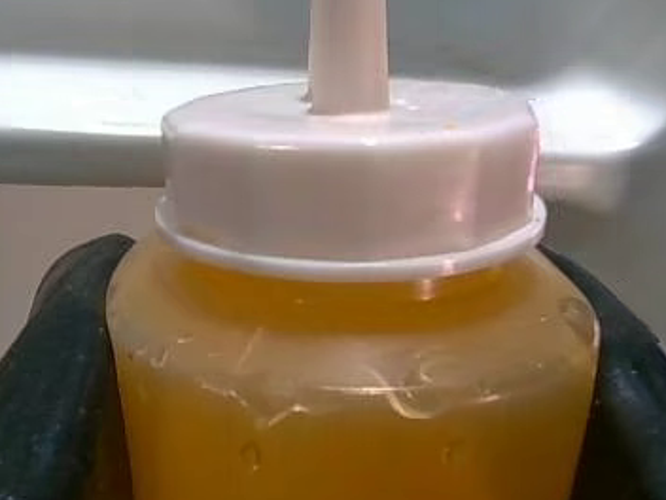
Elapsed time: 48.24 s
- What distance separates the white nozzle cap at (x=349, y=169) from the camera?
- Around 0.058 m.
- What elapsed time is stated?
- The stated elapsed time is 48.24 s.
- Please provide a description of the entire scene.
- A translucent squeeze bottle containing an amber-coloured substance is positioned between two dark gripper fingers. The bottle has a white cap with a nozzle that extends beyond the top of the picture. The background is blurred and greyish, with a bright, reflective band running across it.
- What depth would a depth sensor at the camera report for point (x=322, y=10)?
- Around 0.067 m.
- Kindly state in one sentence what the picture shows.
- The picture shows a close view of a white-capped squeeze bottle with amber contents between two dark gripper fingers.
